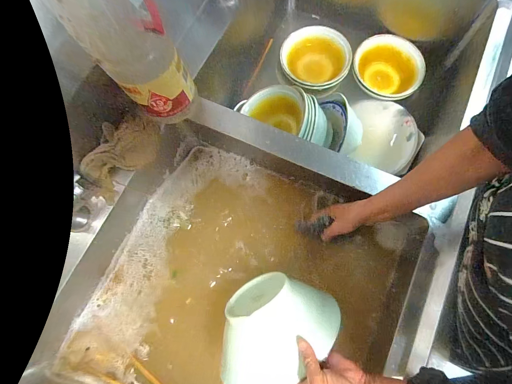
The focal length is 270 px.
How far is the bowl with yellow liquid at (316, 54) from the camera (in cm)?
81.2
